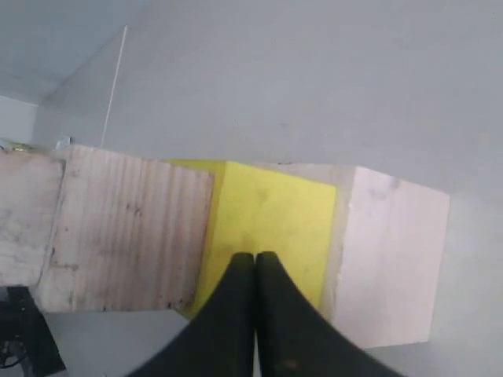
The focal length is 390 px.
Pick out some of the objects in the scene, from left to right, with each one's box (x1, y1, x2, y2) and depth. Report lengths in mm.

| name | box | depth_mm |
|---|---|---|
| wooden block | [0, 150, 64, 286] | 114 |
| black plastic part | [7, 287, 65, 377] | 1056 |
| wooden block | [35, 146, 212, 312] | 125 |
| yellow block | [174, 160, 336, 317] | 146 |
| wooden block | [259, 164, 450, 348] | 182 |

